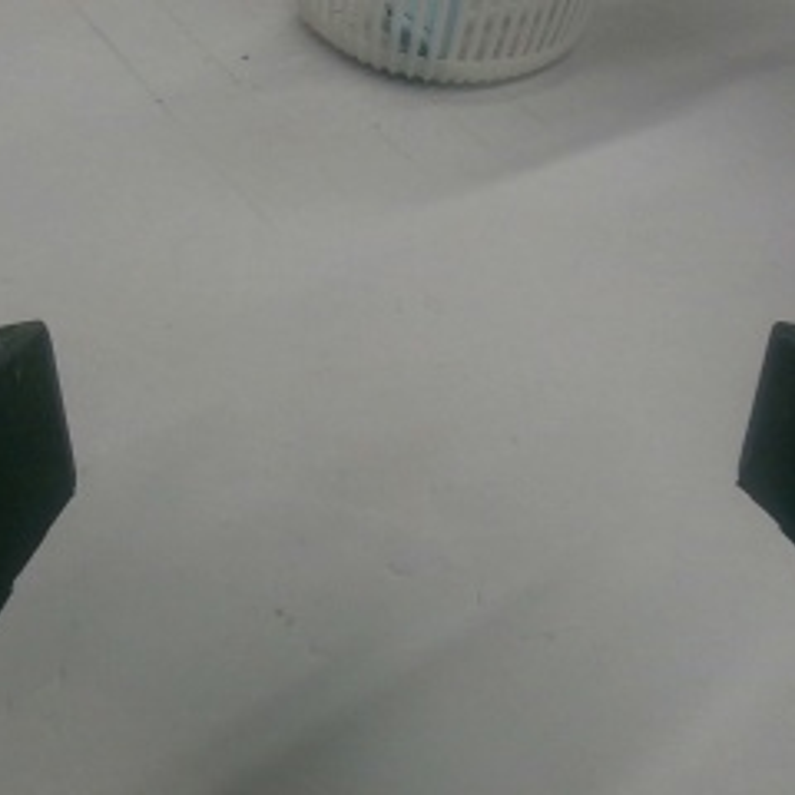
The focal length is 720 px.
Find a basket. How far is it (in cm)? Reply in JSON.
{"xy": [425, 41], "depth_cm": 25.3}
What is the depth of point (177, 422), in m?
0.169
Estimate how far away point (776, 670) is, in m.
0.154
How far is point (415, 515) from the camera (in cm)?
16.4
